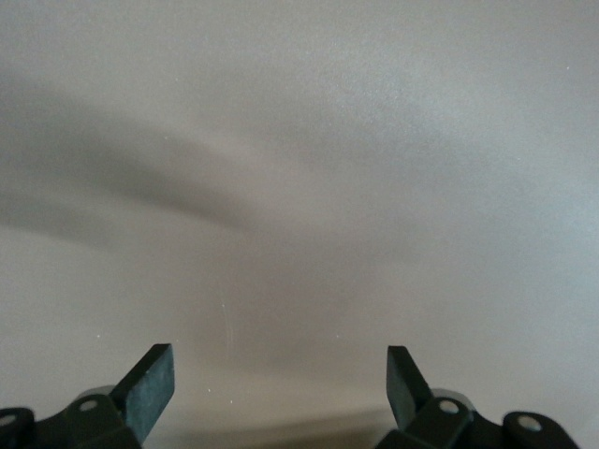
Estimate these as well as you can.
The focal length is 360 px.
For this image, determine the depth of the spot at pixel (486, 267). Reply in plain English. The spot at pixel (486, 267) is at a depth of 0.303 meters.
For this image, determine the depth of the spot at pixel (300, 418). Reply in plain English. The spot at pixel (300, 418) is at a depth of 0.347 meters.
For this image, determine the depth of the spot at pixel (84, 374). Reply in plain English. The spot at pixel (84, 374) is at a depth of 0.262 meters.
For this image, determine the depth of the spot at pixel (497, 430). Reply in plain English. The spot at pixel (497, 430) is at a depth of 0.102 meters.
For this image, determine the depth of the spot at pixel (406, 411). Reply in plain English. The spot at pixel (406, 411) is at a depth of 0.120 meters.
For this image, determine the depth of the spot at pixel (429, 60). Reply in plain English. The spot at pixel (429, 60) is at a depth of 0.210 meters.
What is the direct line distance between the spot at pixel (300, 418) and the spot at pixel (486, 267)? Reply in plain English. From the spot at pixel (300, 418) to the spot at pixel (486, 267) it is 0.220 meters.
